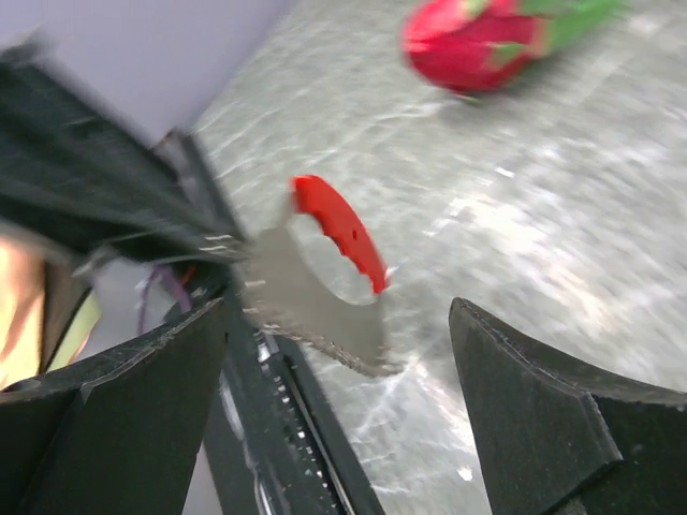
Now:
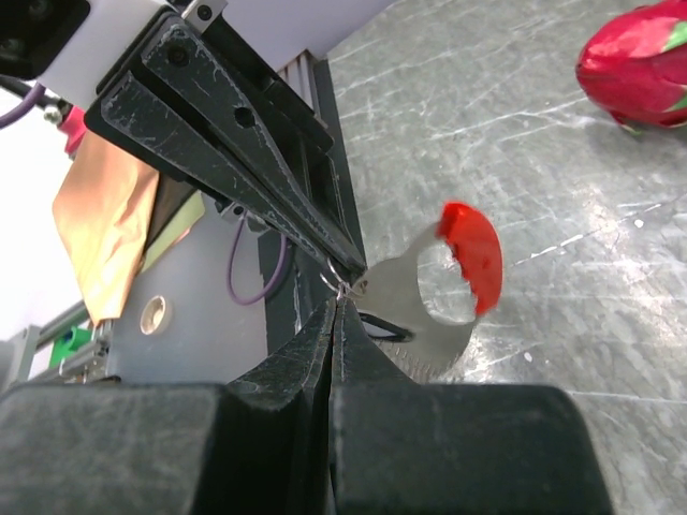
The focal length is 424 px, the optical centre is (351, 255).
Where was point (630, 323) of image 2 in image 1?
[535, 262]
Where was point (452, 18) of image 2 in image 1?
[298, 63]
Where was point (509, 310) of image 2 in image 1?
[424, 292]
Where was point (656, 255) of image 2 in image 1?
[531, 194]
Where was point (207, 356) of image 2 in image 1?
hidden
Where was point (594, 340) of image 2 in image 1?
[508, 289]
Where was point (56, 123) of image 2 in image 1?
out of view
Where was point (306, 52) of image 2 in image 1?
[174, 130]
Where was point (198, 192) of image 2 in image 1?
[90, 297]
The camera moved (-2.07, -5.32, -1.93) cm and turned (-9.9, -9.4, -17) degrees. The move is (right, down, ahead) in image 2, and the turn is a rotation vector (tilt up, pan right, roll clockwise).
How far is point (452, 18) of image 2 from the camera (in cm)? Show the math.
Match in image 1: (298, 63)
Lens distortion: small
Corrected for the turn = (298, 63) rotated by (9.9, 9.4, 17) degrees = (441, -31)
Shift in y = -31 - 18 = -49 px
Pixels from centre = -31 - 255 = -286 px
Depth = (focal length * move down - pixels from centre * move ahead) / shift = (424 * (-5.32) - (-286) * (-1.93)) / (-49) = (-2255.68 - 551.98) / (-49) = -2807.66 / (-49) = 57.3 cm
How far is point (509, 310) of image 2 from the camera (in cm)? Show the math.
Match in image 1: (424, 292)
Lens distortion: small
Corrected for the turn = (424, 292) rotated by (9.9, 9.4, 17) degrees = (493, 251)
Shift in y = 251 - 310 = -59 px
Pixels from centre = 251 - 255 = -4 px
Depth = (focal length * move down - pixels from centre * move ahead) / shift = (424 * (-5.32) - (-4) * (-1.93)) / (-59) = (-2255.68 - 7.72) / (-59) = -2263.4 / (-59) = 38.4 cm
